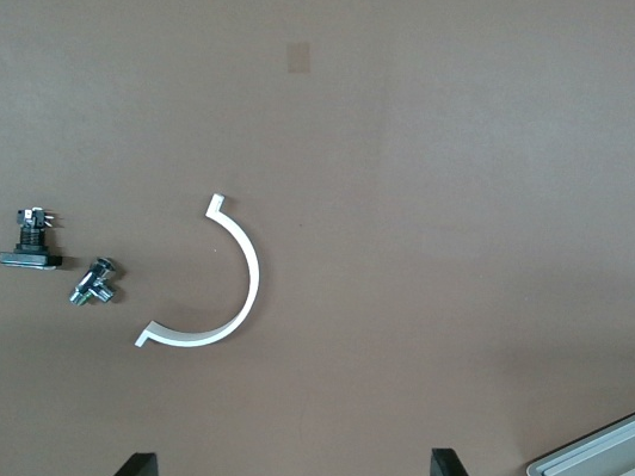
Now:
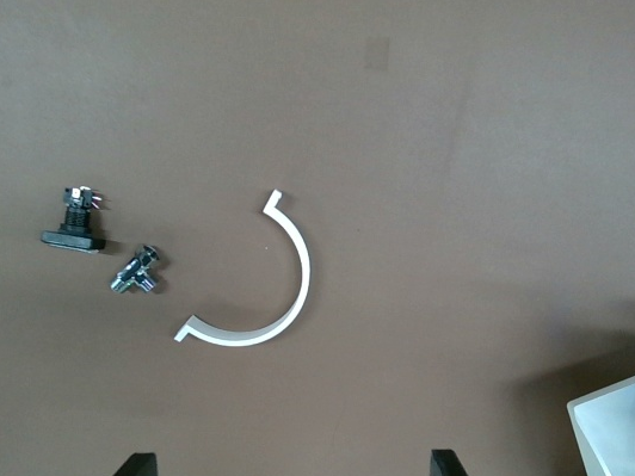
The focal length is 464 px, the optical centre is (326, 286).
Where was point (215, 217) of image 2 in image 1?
[163, 225]
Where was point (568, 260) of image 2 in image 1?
[505, 236]
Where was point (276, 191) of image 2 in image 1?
[217, 195]
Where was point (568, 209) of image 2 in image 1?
[499, 187]
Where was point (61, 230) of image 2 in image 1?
[17, 250]
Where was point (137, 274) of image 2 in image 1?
[94, 286]
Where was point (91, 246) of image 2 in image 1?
[46, 262]
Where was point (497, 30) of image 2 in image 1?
[408, 25]
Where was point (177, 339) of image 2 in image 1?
[137, 344]
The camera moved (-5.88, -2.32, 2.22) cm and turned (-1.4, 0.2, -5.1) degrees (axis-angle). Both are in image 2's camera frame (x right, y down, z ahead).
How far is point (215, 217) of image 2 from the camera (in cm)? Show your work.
In image 1: (163, 225)
Lens distortion: small
Corrected for the turn = (163, 225) rotated by (1.4, -0.2, 5.1) degrees = (167, 199)
Parallax in x = 167 - 215 = -48 px
Pixels from centre = 167 - 326 = -159 px
Depth = (focal length · move right - pixels from centre · move ahead) / parallax = (464 · (-5.88) - (-159) · 2.22) / (-48) = (-2728.32 - (-352.98)) / (-48) = -2375.34 / (-48) = 49.5 cm
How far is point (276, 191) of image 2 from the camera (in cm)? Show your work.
In image 1: (217, 195)
Lens distortion: small
Corrected for the turn = (217, 195) rotated by (1.4, -0.2, 5.1) degrees = (224, 174)
Parallax in x = 224 - 276 = -52 px
Pixels from centre = 224 - 326 = -102 px
Depth = (focal length · move right - pixels from centre · move ahead) / parallax = (464 · (-5.88) - (-102) · 2.22) / (-52) = (-2728.32 - (-226.44)) / (-52) = -2501.88 / (-52) = 48.1 cm
